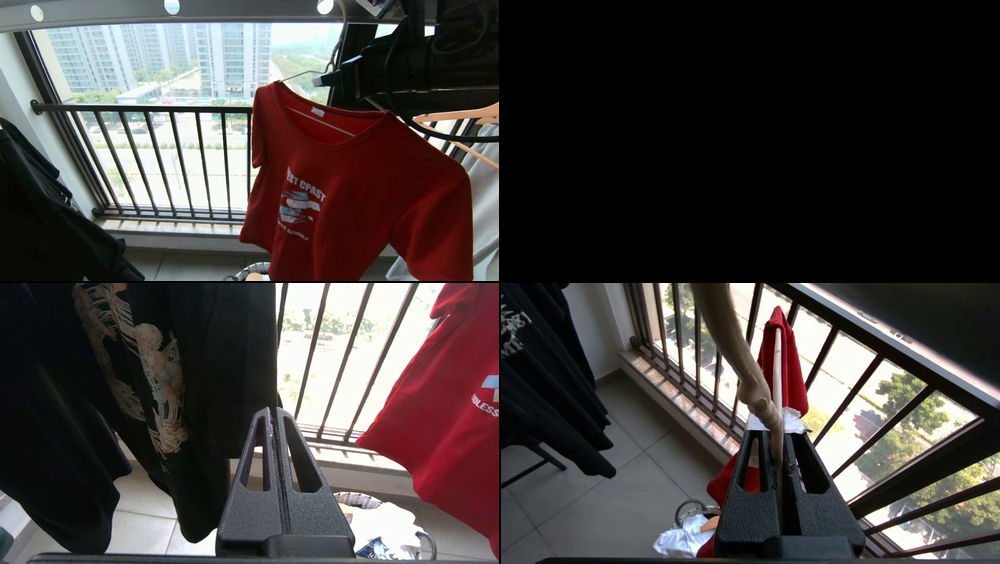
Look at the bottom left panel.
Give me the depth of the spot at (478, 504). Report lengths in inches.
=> 18.7
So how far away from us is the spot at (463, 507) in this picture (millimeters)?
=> 494
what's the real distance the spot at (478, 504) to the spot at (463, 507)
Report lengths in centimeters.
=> 2.4
